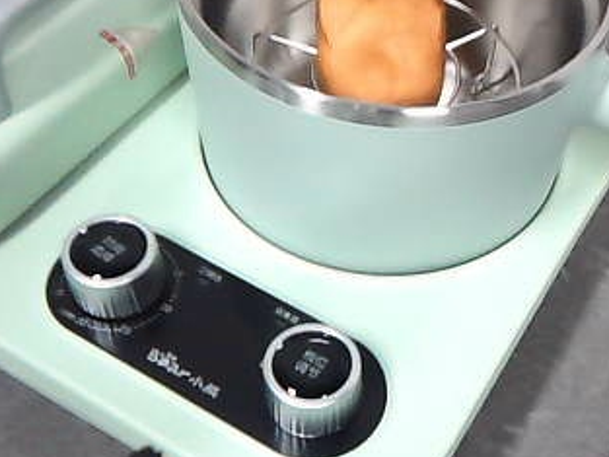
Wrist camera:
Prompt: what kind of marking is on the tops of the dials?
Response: small pale printed characters

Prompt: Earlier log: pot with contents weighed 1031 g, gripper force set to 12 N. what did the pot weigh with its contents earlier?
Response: It weighed 1031 g with its contents.

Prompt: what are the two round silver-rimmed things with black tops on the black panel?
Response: They're control knobs.

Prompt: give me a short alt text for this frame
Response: A mint green cooking appliance with a round pot on top, holding an orange-brown block on a wire rack.

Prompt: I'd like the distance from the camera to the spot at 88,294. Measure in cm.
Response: ~31 cm

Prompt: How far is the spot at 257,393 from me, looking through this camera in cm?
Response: ~30 cm

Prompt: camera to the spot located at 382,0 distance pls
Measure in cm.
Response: ~31 cm

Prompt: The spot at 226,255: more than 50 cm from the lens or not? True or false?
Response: false

